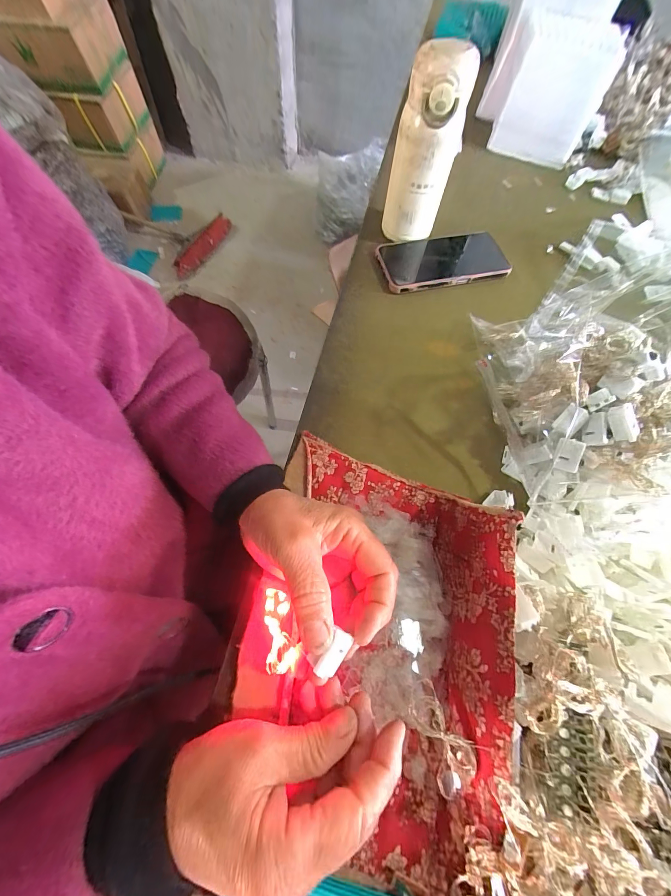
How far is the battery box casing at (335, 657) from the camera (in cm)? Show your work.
Edge pixels: (346, 632), (321, 679)
True size parallel to the image plane ~ 3.3 cm
Size in the image = sqrt((346 - 321)**2 + (679 - 632)**2) = 53 px
Focal length ~ 330 px
Depth = focal length * true size / size in the image = 330 * 3.3 / 53 = 20.5 cm
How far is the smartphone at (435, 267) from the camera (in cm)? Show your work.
Edge pixels: (380, 269), (503, 253)
True size parallel to the image plane ~ 16.3 cm
Size in the image = sqrt((503 - 380)**2 + (269 - 253)**2) = 124 px
Depth = focal length * true size / size in the image = 330 * 16.3 / 124 = 43.4 cm
